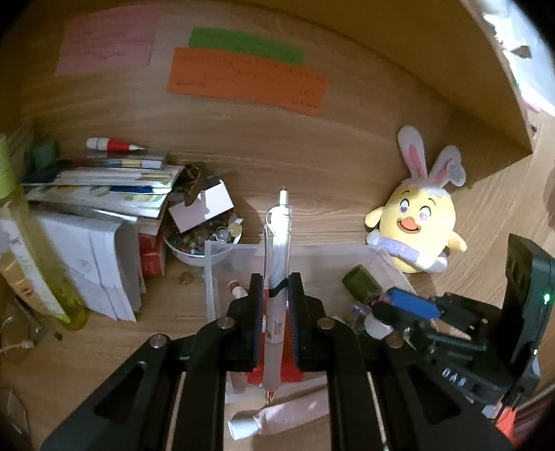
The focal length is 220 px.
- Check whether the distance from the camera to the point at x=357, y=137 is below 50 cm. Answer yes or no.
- Yes.
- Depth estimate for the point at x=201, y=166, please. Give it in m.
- 0.291 m.
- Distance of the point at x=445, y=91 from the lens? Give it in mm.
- 267 mm.
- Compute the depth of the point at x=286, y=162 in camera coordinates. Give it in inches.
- 13.0 in.
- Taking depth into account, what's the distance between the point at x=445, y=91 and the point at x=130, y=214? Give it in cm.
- 50.7 cm.
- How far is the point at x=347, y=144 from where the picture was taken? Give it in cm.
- 33.8 cm.
